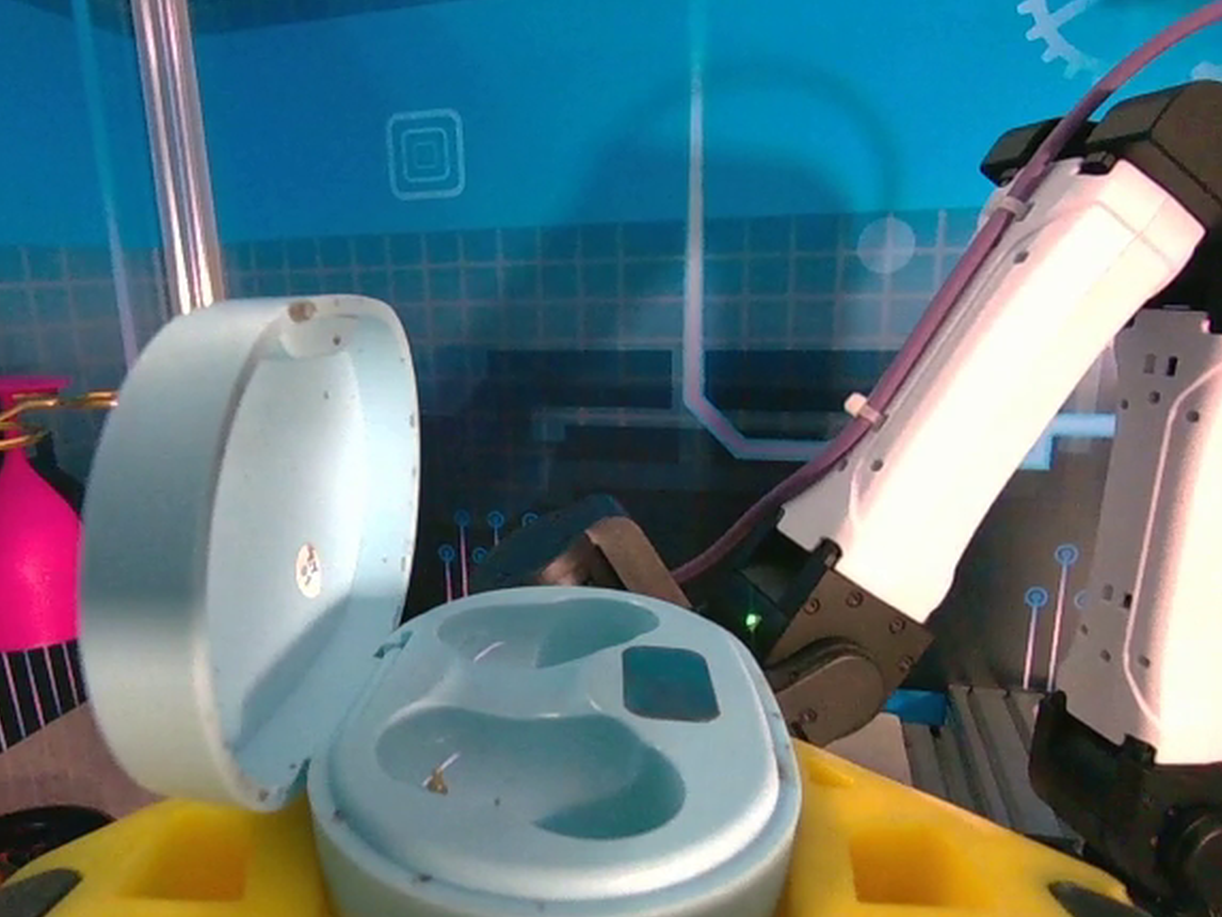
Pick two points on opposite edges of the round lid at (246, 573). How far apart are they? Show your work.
True span ≈ 3.8 cm
Edges: (234, 803), (261, 301)
Span in pixels = √((261 − 234)² + (803 − 301)²) = 503 px
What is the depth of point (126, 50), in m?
0.77
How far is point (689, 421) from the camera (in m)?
0.74
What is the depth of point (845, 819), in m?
0.07
